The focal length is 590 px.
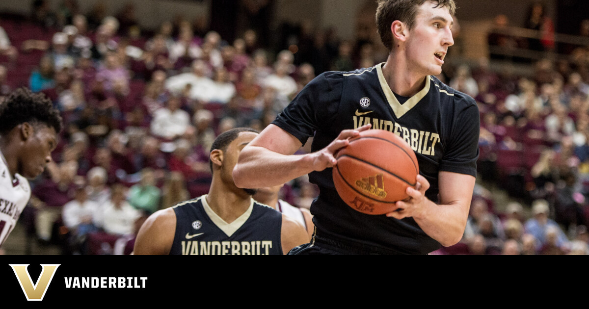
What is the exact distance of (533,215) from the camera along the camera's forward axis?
10211 mm

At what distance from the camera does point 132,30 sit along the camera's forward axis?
12117 mm

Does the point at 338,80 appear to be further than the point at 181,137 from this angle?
No

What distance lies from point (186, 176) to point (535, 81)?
10555 mm

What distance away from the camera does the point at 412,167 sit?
82.8 inches

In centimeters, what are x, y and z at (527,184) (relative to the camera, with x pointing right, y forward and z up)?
(418, 1067, -53)

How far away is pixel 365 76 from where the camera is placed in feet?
8.27

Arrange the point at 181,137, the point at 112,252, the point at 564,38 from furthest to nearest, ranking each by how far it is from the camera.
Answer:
the point at 564,38
the point at 181,137
the point at 112,252

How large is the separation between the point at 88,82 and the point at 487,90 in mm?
9012

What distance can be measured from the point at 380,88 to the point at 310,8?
554 inches

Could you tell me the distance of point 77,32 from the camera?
34.3ft

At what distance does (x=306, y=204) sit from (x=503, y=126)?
20.1 ft

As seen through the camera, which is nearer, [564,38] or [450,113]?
[450,113]

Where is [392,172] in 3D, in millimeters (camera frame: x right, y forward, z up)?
(336, 2037, -61)

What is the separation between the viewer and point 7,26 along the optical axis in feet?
36.6

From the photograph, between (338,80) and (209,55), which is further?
(209,55)

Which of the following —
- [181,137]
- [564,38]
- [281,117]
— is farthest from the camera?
[564,38]

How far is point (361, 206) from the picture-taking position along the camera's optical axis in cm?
210

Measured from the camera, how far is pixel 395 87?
8.15 feet

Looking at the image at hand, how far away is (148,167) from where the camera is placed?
26.7 feet

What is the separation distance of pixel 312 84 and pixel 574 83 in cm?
1368

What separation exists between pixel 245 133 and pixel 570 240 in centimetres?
795

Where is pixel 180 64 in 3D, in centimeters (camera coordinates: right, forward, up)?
(-209, 1093, 167)
